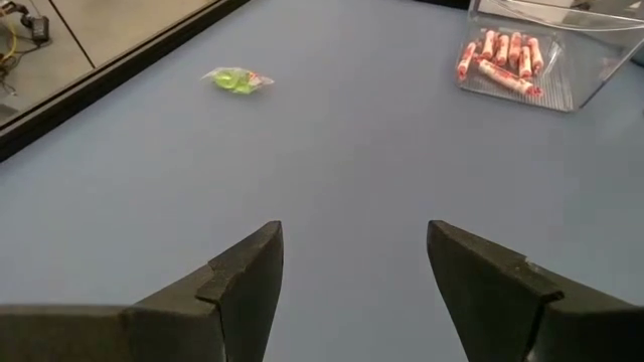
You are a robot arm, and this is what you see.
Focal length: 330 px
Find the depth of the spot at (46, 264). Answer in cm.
21.8

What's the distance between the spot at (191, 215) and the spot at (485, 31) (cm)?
44.9

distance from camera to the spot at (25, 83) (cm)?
183.4

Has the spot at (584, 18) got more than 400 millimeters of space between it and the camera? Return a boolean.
false

